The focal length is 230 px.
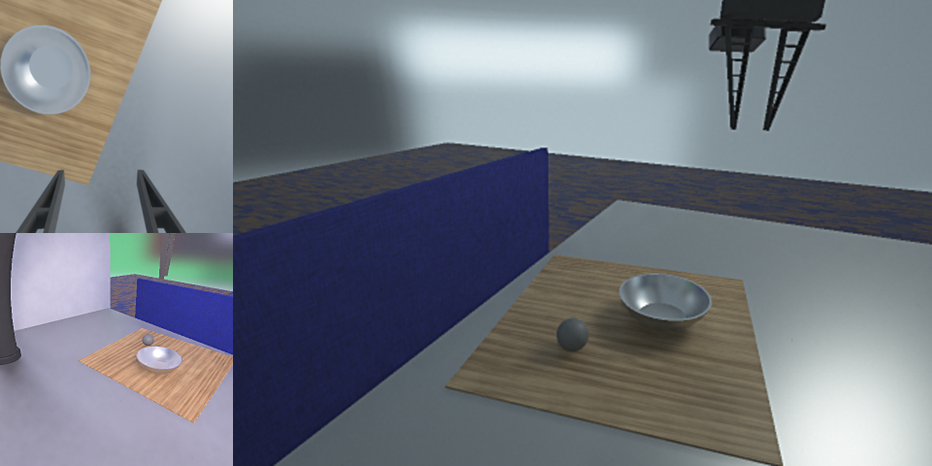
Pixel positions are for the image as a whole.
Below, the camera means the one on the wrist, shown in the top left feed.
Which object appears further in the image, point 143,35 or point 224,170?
point 224,170

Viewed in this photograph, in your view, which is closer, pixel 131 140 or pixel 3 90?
pixel 3 90

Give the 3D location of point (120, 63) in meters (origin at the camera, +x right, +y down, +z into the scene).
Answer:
(0.007, -0.087, 0.375)

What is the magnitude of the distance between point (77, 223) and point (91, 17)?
1.440 ft

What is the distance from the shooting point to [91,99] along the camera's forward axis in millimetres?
398

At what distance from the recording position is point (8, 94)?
0.386 meters

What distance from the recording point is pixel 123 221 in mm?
525

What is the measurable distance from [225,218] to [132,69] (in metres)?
0.409

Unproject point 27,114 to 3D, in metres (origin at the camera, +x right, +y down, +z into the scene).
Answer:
(-0.161, -0.003, 0.404)

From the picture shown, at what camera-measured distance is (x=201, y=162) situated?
0.467 m

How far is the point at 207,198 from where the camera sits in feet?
1.663

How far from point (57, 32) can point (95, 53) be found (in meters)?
0.071

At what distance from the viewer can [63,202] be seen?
495 mm

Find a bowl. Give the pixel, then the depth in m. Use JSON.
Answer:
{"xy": [45, 69], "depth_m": 0.368}

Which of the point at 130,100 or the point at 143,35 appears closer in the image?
the point at 143,35

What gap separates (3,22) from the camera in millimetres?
340

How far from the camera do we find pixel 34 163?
447 millimetres

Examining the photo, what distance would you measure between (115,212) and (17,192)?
8.67 inches
